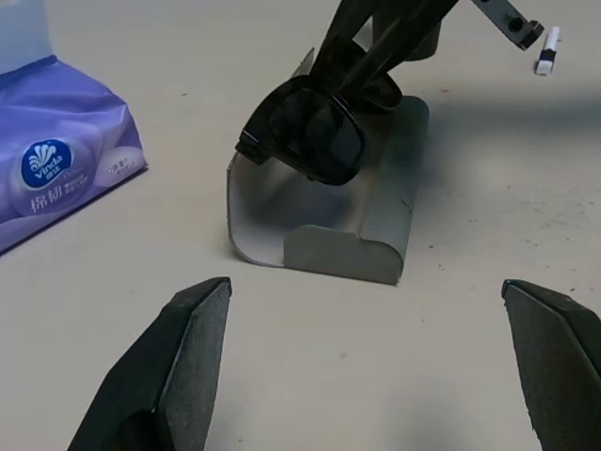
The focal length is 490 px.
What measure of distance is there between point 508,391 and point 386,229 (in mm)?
83

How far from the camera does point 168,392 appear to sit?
7.9 cm

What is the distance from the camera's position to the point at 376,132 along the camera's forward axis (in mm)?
293

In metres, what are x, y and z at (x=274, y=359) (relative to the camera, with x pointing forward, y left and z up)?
(0.194, 0.010, -0.054)

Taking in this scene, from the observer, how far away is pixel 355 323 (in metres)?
0.20

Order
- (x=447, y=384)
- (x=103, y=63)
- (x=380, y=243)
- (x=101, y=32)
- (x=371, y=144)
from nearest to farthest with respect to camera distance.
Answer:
(x=447, y=384)
(x=380, y=243)
(x=371, y=144)
(x=103, y=63)
(x=101, y=32)

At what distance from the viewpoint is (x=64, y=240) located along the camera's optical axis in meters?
0.26

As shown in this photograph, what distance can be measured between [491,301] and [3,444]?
0.655 feet

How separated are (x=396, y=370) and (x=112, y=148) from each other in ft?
0.66

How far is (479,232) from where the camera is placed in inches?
9.69

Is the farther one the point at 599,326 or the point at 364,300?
the point at 364,300

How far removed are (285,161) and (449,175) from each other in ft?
0.40

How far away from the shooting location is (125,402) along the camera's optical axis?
0.248ft

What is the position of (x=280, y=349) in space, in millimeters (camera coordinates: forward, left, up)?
(198, 8, -51)

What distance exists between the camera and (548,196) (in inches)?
10.54

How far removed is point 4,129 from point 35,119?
1.6cm

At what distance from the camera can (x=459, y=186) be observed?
0.28 m

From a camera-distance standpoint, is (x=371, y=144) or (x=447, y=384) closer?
(x=447, y=384)

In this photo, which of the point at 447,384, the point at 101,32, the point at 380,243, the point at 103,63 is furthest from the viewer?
the point at 101,32

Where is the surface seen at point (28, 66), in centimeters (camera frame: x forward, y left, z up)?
(27.4, 14.9, 8.7)

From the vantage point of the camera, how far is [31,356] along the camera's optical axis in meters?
0.20

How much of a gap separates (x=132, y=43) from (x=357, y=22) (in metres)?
0.35

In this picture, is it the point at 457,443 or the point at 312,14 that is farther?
the point at 312,14
